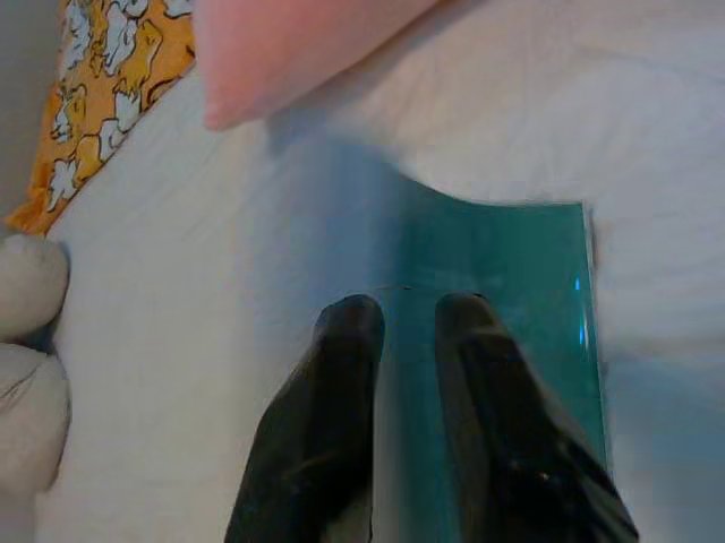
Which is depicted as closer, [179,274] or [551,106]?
[551,106]

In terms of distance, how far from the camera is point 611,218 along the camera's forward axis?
265 millimetres

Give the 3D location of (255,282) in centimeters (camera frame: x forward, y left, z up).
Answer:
(49.4, 11.9, -1.0)

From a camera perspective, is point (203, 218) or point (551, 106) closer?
point (551, 106)

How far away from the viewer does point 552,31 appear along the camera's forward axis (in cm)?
29.9

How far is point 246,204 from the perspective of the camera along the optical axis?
525 mm

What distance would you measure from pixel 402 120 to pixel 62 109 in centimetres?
105.5

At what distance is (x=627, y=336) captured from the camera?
0.829 ft

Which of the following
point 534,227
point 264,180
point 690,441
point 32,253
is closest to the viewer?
point 690,441

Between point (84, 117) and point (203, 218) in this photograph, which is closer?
point (203, 218)

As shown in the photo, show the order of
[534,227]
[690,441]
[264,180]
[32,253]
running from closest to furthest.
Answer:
[690,441], [534,227], [264,180], [32,253]

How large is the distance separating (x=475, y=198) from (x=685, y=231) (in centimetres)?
12.7

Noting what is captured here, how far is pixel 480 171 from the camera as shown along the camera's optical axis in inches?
12.72

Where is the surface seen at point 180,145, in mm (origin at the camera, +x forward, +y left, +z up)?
(666, 270, 185)

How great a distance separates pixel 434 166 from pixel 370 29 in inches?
4.28

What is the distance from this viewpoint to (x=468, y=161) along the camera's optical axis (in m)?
0.331

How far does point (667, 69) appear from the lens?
0.840ft

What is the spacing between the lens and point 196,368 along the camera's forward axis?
1.836ft

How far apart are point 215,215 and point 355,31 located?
31.7cm

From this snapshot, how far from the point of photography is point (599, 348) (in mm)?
260

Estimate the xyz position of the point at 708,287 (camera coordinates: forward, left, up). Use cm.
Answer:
(23.3, -17.3, -0.8)

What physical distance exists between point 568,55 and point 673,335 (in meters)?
0.181

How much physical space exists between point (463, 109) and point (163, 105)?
564 mm
